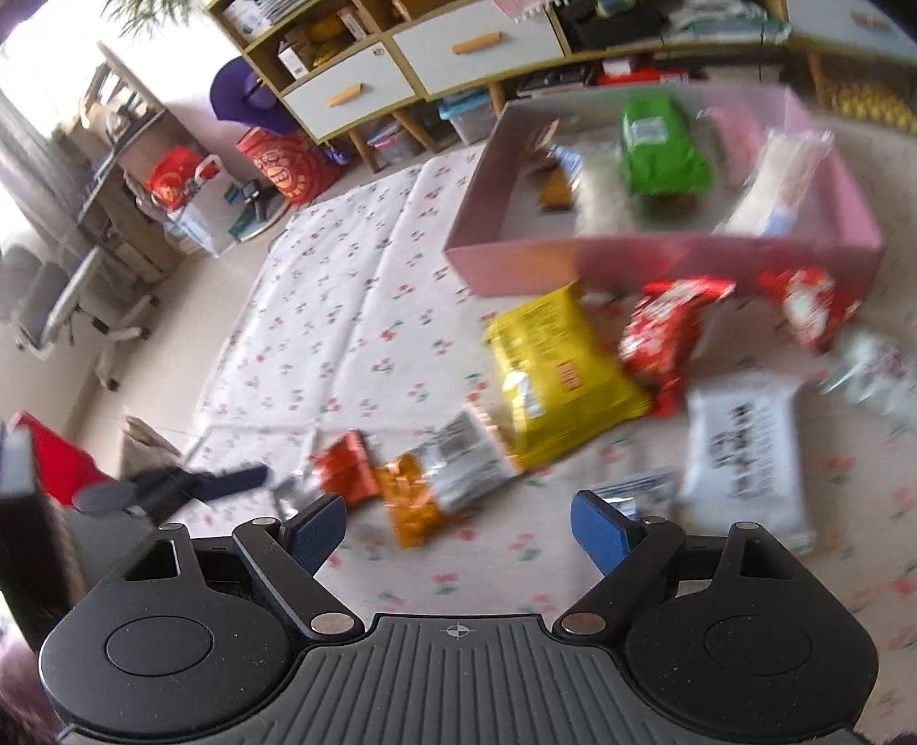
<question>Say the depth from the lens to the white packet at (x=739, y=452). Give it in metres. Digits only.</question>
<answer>0.151</answer>
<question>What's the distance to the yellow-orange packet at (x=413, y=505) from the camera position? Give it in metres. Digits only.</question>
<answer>0.210</answer>
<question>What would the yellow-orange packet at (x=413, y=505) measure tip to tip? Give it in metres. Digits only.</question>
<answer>0.070</answer>
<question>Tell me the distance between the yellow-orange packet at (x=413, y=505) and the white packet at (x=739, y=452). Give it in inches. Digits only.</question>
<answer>6.1</answer>
